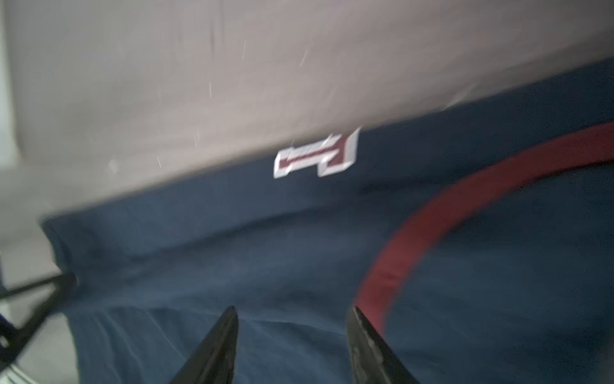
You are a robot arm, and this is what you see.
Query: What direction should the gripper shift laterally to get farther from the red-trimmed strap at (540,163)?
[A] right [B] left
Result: [B]
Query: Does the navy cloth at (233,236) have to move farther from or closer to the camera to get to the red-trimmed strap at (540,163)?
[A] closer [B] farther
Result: [A]
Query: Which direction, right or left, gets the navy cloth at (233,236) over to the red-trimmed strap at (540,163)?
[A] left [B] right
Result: [B]
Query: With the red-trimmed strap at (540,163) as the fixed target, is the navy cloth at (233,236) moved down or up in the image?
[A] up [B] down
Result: [A]
